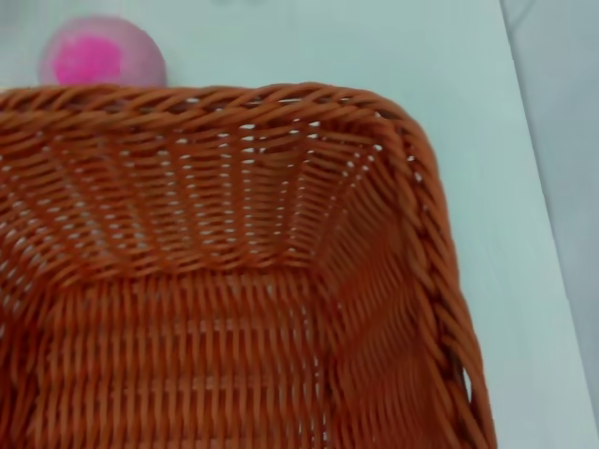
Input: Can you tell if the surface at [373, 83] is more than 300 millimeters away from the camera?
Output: yes
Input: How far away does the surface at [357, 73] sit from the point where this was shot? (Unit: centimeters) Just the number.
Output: 45.0
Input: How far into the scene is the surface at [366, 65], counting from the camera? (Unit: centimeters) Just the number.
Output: 45.7
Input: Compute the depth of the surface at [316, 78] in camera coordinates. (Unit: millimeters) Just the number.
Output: 434
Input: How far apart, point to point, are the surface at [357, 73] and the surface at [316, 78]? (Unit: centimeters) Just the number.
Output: 3.8
